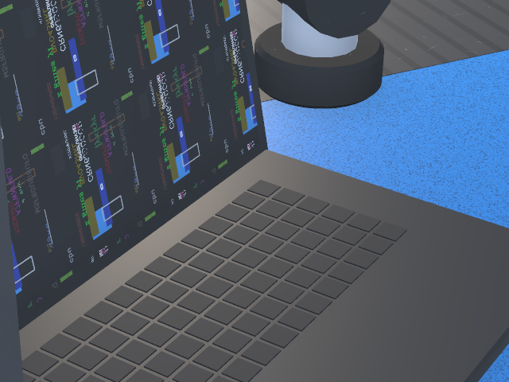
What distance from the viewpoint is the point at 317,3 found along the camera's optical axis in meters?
0.96

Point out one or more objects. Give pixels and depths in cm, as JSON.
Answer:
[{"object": "laptop", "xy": [213, 220], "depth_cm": 84.5}]

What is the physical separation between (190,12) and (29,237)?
19.0 cm

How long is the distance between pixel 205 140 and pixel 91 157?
11.4 cm

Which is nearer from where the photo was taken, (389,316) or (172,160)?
(389,316)

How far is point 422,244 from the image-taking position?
82.7 centimetres

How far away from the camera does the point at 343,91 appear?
1003mm

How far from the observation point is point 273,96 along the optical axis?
3.341 feet

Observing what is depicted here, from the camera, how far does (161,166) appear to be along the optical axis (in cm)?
83.1

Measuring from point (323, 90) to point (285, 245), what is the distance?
0.695ft

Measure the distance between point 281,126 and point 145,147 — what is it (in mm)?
192

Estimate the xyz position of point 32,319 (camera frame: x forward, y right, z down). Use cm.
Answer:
(74.9, -12.6, 7.3)

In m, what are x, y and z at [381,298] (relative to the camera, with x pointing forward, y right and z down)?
(0.776, 0.075, 0.063)

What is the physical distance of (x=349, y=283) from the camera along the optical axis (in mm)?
788

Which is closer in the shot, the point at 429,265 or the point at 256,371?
the point at 256,371

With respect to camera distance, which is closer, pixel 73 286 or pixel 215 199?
pixel 73 286

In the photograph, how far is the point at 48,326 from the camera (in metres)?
0.74

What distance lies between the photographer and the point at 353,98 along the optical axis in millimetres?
1010
